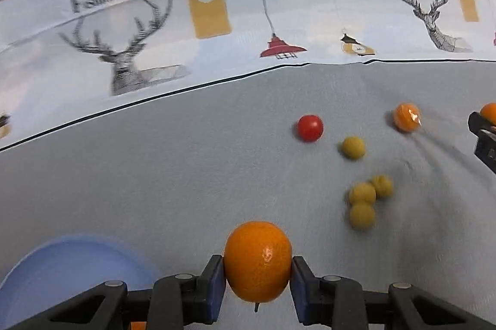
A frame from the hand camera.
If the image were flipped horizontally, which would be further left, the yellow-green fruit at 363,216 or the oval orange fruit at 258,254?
the yellow-green fruit
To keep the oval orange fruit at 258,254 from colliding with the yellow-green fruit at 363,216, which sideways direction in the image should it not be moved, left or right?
right
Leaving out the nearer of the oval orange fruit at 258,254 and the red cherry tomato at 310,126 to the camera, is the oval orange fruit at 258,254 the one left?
no
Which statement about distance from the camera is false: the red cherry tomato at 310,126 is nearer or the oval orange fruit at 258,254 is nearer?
the red cherry tomato is nearer
